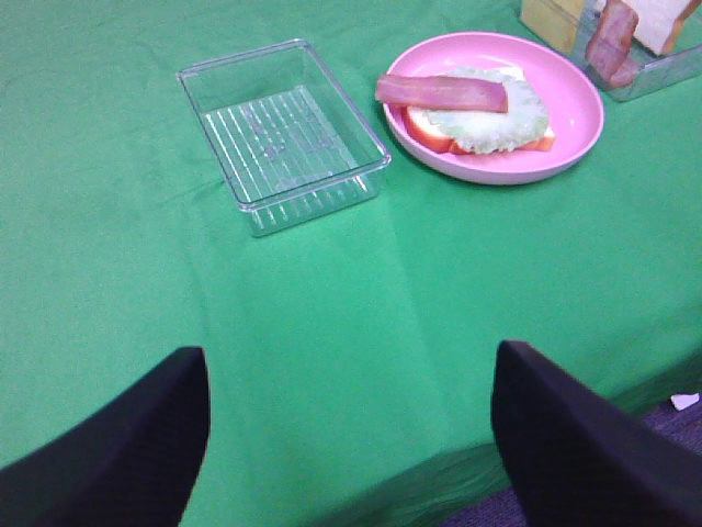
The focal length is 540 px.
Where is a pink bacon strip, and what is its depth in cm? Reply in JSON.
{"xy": [440, 92], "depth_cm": 51.8}
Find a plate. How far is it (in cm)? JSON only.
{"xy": [572, 98], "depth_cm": 54.8}
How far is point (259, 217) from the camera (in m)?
0.445
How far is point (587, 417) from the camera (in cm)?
8.5
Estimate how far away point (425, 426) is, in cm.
36.2
